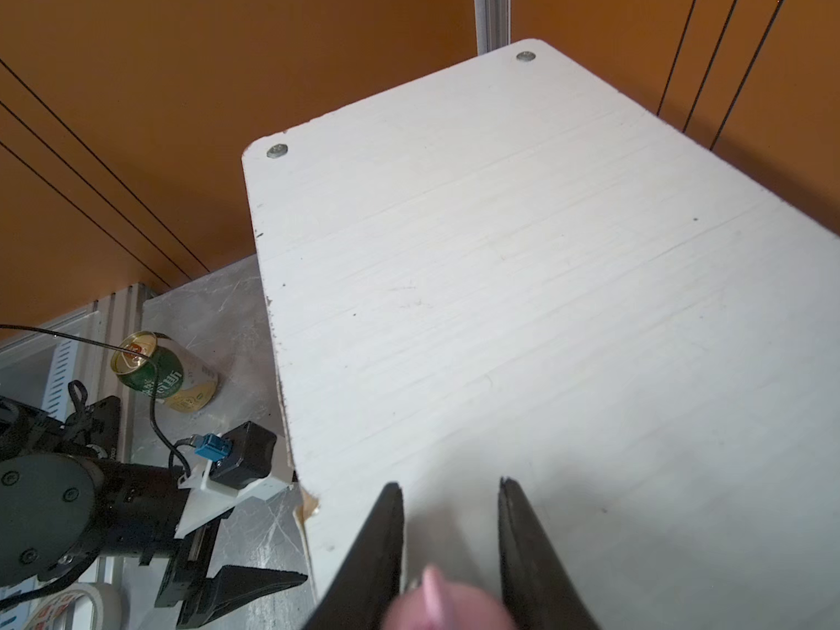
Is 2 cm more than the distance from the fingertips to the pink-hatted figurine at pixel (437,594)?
No.
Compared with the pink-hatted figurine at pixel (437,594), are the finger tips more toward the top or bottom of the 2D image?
Top.
